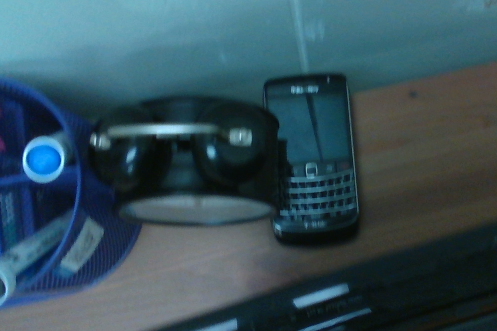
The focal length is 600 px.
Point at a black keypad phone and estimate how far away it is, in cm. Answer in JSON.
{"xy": [312, 159], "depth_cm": 36.5}
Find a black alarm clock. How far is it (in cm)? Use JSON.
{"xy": [185, 159], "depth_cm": 29.2}
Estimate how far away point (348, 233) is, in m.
0.364
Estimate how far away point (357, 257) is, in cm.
36.9
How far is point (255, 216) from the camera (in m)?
0.338
